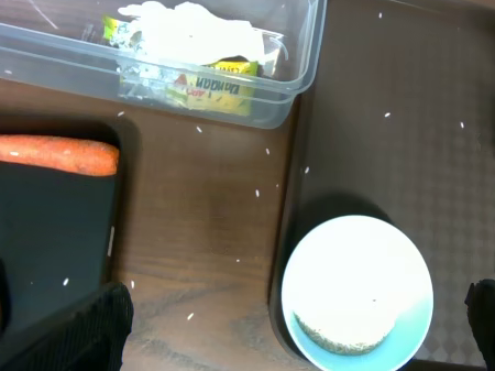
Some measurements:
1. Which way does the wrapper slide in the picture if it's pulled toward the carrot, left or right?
Left
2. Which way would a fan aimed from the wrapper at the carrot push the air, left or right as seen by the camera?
Left
